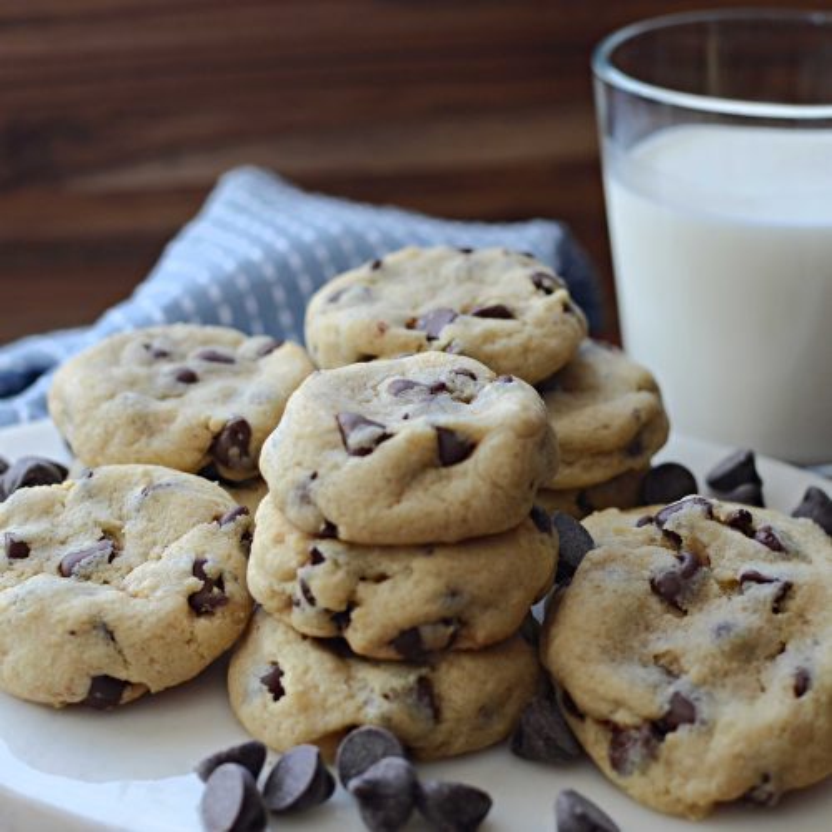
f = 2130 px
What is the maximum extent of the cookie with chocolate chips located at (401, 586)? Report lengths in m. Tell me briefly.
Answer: Looks like 0.055 metres.
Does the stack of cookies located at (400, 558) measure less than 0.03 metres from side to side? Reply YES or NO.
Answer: NO
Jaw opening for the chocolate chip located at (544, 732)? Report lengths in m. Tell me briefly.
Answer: That'd be about 0.012 metres.
